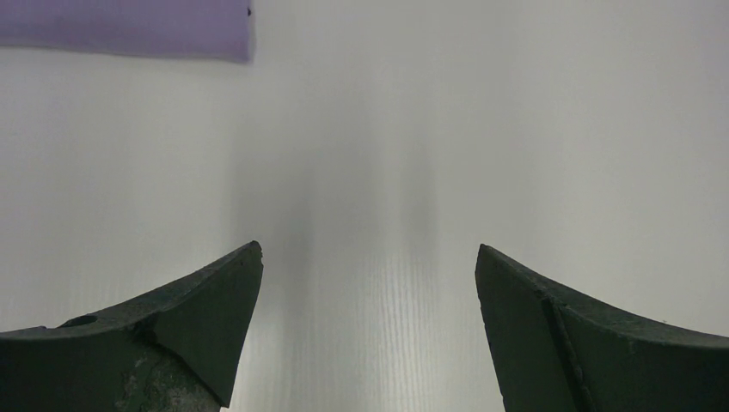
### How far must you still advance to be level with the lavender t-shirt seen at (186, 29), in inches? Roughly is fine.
8 inches

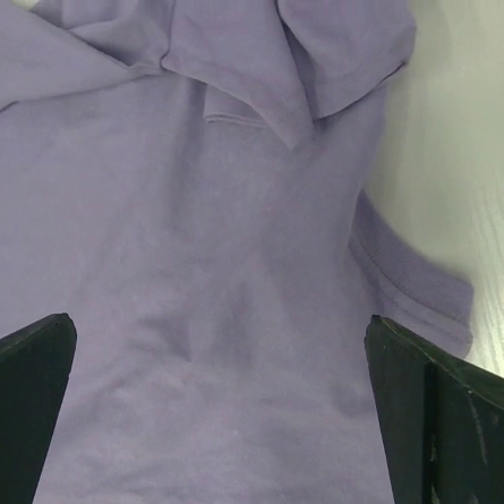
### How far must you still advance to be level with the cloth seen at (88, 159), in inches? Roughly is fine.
6 inches

